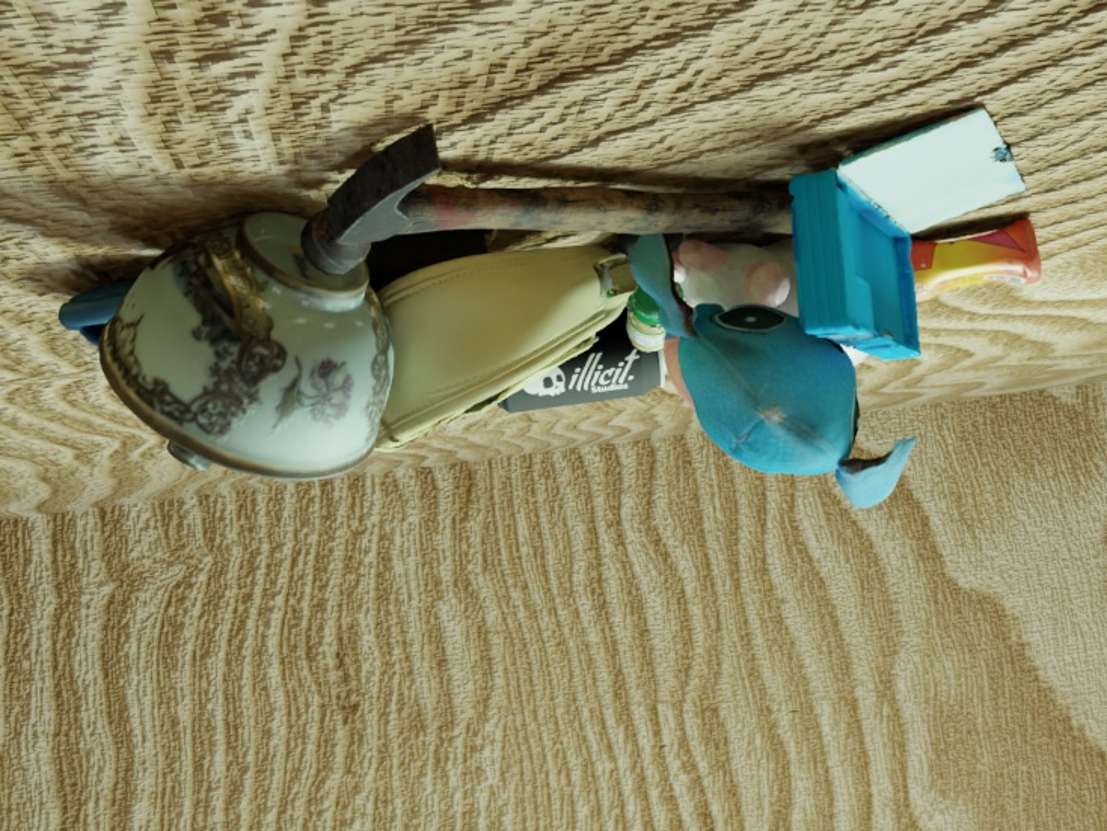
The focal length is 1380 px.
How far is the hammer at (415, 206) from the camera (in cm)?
76.2
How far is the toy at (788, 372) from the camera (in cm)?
89.2
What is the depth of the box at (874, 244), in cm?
84.2
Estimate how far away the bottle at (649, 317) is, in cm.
109.5
